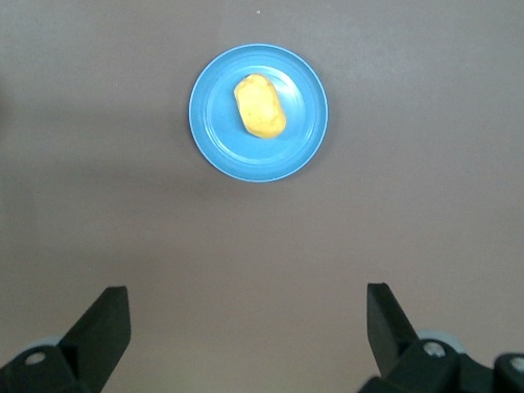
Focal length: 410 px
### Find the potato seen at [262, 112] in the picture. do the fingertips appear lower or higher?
The fingertips are lower in the picture.

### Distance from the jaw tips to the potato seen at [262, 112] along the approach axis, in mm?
389 mm from the fingertips.

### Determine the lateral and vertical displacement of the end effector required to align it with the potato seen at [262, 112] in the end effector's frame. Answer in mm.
Move the gripper 2 mm left and 59 mm up.

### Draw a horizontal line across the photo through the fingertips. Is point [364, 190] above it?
Yep.

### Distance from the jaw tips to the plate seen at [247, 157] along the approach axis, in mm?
436 mm from the fingertips.

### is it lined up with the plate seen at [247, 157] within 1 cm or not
nope

